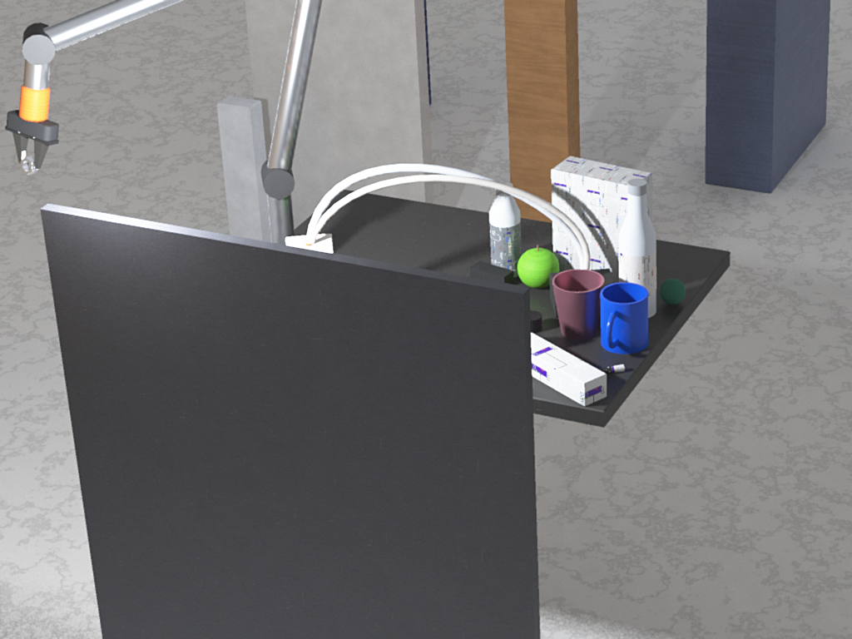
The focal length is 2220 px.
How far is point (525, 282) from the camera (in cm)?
371.2
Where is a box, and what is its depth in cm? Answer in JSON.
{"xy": [567, 373], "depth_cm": 338.7}
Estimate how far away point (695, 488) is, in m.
4.598
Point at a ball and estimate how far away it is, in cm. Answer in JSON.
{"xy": [672, 291], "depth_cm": 362.6}
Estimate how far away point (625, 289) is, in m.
3.541
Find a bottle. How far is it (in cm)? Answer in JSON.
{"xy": [505, 231], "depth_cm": 372.5}
